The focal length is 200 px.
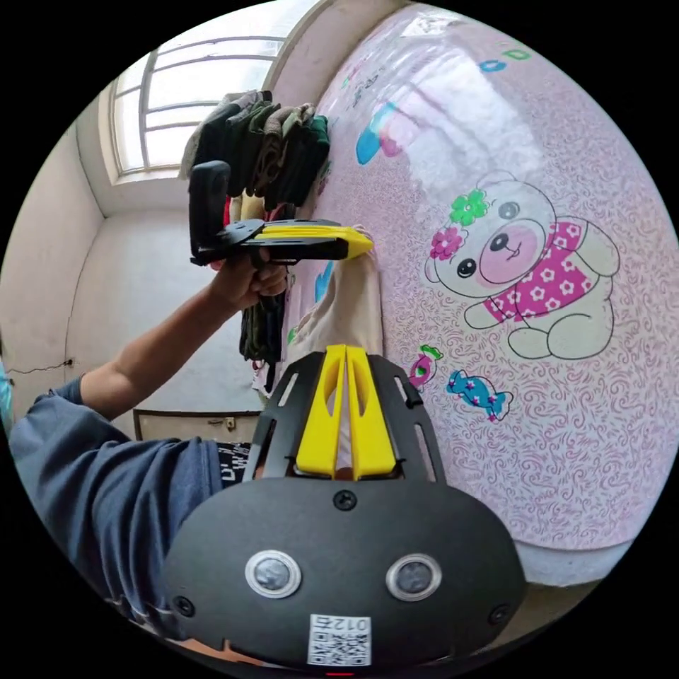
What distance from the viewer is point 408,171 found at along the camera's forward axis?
228 millimetres

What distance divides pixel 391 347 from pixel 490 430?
155mm

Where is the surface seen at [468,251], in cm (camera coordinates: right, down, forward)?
(12.4, -9.0, 16.0)

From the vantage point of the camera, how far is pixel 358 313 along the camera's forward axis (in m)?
0.29

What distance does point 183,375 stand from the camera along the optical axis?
1.82 metres

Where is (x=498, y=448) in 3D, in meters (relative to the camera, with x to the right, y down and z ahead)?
(0.128, 0.085, 0.118)

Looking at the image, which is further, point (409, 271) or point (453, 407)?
point (409, 271)

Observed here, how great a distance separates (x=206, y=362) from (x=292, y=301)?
1.92 m

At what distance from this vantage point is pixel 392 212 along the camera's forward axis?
26.5cm

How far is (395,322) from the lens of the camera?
0.25 m

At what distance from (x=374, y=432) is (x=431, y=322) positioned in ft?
0.54

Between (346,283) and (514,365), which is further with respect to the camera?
(346,283)

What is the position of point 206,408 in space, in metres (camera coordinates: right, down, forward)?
(-1.568, 0.750, 1.907)

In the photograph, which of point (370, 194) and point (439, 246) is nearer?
point (439, 246)

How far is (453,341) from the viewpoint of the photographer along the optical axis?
175 millimetres

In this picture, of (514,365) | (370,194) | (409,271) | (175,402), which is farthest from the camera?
(175,402)

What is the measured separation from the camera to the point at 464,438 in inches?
5.82

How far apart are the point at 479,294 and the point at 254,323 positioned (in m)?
0.85

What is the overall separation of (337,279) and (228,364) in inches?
87.83

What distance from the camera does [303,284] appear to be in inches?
22.68

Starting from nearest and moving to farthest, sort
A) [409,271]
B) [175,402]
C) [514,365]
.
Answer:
[514,365]
[409,271]
[175,402]

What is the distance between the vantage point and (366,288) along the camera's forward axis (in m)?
0.28

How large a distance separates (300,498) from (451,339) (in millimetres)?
184
